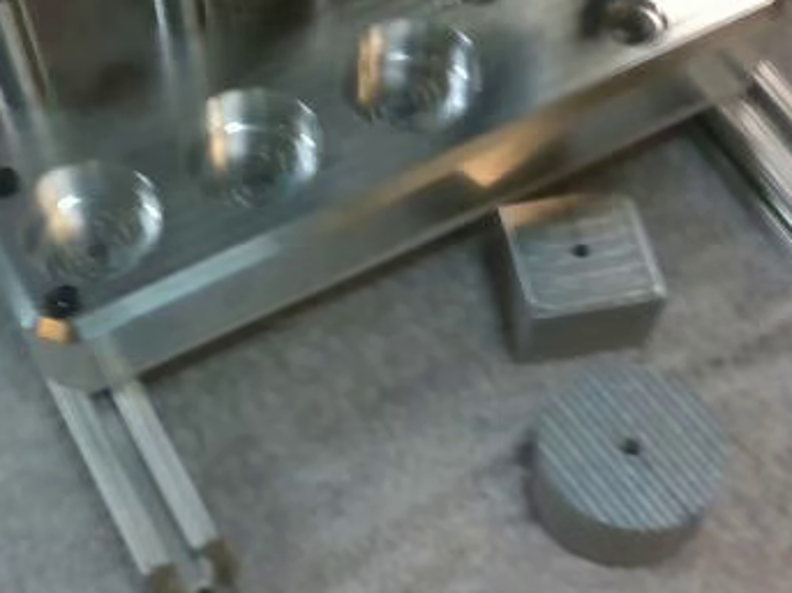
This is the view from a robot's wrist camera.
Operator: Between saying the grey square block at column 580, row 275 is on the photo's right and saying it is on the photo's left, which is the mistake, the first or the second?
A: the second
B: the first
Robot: A
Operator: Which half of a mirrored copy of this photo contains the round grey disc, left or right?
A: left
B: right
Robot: A
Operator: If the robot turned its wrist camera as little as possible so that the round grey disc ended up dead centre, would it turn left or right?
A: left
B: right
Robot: B
